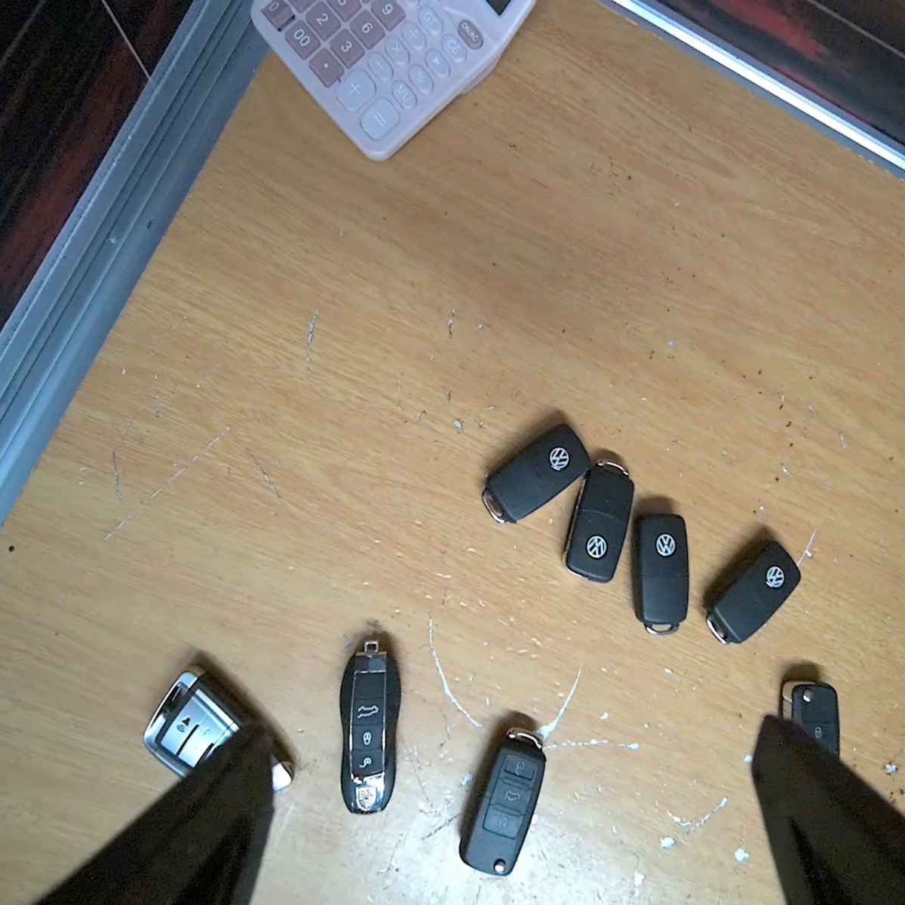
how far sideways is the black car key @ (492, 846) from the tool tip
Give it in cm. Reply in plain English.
0.9 cm left to line up with the black car key @ (492, 846).
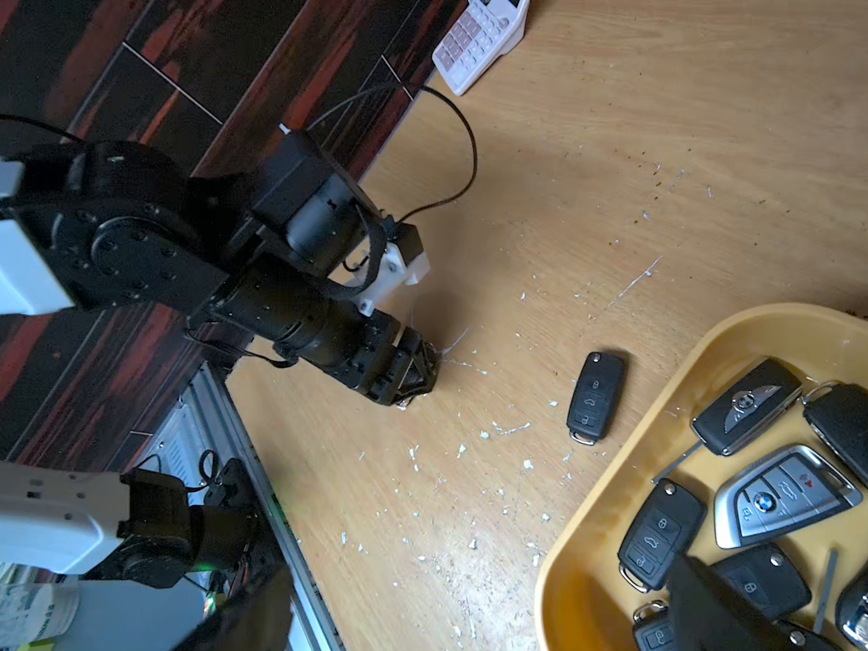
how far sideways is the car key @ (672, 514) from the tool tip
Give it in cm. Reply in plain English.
13.0 cm right to line up with the car key @ (672, 514).
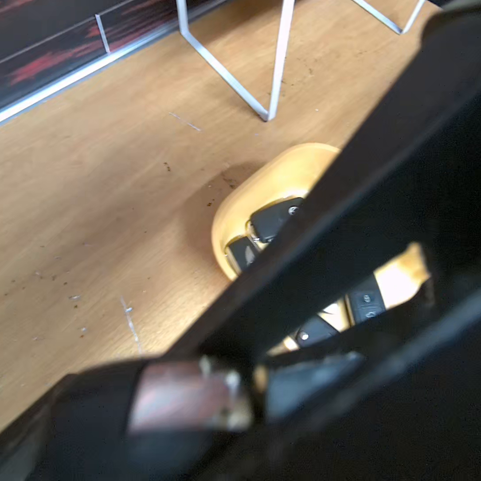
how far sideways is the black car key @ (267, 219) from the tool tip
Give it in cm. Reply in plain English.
4.3 cm right to line up with the black car key @ (267, 219).
